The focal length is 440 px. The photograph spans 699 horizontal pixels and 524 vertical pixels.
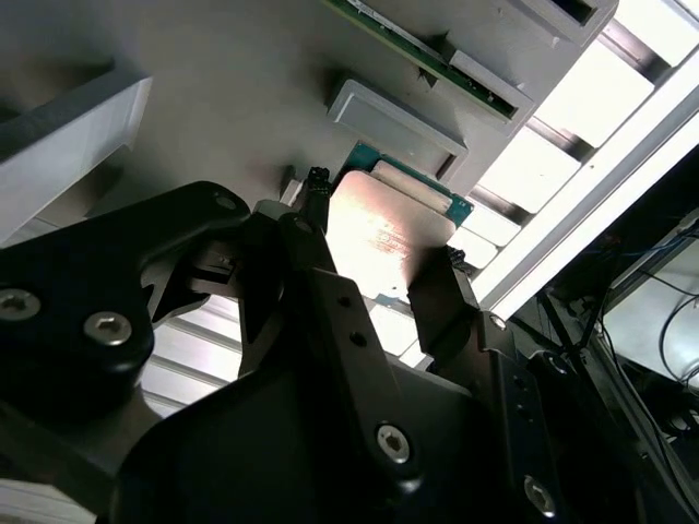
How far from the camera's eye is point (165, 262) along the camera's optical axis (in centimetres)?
9.1

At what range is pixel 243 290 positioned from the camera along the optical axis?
0.11 meters

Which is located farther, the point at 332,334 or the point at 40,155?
the point at 40,155

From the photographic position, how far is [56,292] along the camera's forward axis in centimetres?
6.7

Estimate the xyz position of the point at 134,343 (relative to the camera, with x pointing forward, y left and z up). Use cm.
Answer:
(6.6, 3.2, -1.3)

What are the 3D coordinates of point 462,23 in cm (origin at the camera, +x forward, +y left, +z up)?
(15.8, -4.2, 8.7)

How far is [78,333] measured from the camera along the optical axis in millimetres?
63

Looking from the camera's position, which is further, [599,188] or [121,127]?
[599,188]

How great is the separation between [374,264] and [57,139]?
10.4cm

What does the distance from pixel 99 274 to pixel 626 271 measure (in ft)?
3.78

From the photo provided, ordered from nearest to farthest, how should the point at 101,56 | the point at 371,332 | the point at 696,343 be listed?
the point at 371,332 → the point at 101,56 → the point at 696,343

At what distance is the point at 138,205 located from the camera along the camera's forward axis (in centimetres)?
9.4

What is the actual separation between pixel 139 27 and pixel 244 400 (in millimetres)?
158

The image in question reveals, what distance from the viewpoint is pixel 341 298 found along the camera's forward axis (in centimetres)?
8.9

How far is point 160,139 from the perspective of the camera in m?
0.19

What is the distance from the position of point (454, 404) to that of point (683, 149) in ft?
0.61

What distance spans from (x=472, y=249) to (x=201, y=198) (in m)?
0.16

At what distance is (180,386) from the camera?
297 millimetres

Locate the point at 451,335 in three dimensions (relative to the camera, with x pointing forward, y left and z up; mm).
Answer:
(127, -30, -22)

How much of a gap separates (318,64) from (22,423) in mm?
152

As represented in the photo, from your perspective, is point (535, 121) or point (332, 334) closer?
point (332, 334)

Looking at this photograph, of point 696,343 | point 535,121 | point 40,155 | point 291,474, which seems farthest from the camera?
point 696,343

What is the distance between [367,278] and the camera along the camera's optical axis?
15.1cm
